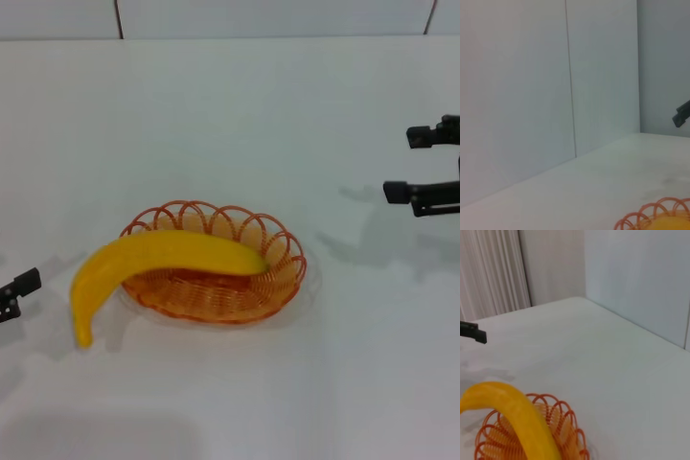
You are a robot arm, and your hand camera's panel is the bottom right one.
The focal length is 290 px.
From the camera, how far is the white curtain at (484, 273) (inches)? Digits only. 72.5
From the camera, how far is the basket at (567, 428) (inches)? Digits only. 15.5
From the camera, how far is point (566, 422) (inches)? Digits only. 15.8
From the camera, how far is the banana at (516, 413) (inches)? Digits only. 13.9
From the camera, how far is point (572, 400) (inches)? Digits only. 18.8
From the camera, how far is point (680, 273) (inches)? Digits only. 21.8
